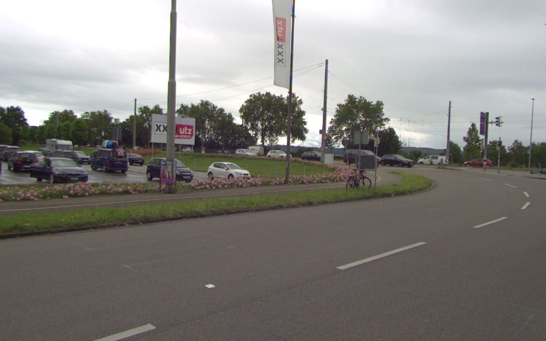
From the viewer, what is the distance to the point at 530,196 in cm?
1868

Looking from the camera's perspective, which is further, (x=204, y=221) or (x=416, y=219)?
(x=416, y=219)

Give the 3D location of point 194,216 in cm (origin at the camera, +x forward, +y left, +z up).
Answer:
(1058, 219, -122)

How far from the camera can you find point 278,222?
32.2 feet

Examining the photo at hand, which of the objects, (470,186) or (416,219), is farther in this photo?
(470,186)

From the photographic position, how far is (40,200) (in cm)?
1179

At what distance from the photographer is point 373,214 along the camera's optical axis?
1186cm

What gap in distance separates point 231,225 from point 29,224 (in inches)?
173

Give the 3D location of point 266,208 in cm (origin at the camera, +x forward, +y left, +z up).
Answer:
(1264, 23, -119)

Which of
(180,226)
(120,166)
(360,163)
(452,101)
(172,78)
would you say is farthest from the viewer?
(452,101)

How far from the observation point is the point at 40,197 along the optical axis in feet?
40.7

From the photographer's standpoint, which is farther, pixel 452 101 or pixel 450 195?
pixel 452 101

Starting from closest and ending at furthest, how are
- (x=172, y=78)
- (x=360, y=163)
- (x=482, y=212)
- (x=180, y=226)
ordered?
1. (x=180, y=226)
2. (x=482, y=212)
3. (x=172, y=78)
4. (x=360, y=163)

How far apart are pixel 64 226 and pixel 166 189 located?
23.3 feet

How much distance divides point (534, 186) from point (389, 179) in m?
7.99

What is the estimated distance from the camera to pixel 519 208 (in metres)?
14.3

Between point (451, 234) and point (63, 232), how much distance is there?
8.35 m

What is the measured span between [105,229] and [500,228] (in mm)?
9140

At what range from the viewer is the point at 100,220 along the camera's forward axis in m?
8.74

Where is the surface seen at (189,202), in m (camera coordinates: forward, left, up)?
(11.33, 2.49, -0.93)

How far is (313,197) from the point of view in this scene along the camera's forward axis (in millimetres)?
15070

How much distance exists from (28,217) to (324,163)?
3387cm

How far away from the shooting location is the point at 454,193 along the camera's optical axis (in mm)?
20224
